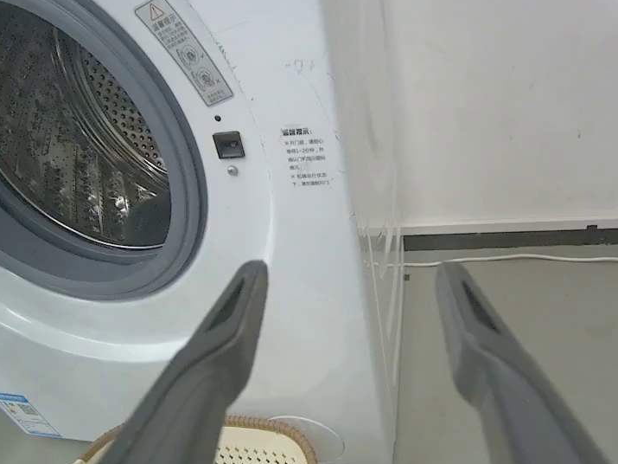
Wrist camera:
Seen from the camera, which is farther off, the spot at [268, 173] or the spot at [379, 409]? The spot at [379, 409]
Find out if the spot at [166, 399] is farther than 5 cm from the camera Yep
How far is the spot at [166, 399] to the spot at [379, 409], in cm? 44.4 cm
How much farther off is the spot at [472, 47] than the spot at [472, 353], in cm? 64.2 cm
Please tell me the depth of the spot at [234, 55] as seen from the camera. Report lengths in cm. 29.2 cm
Range to the spot at [583, 187], in cm? 79.7 cm
how far the spot at [472, 47] from the spot at [472, 353]
Report lengths in cm. 77.2 cm
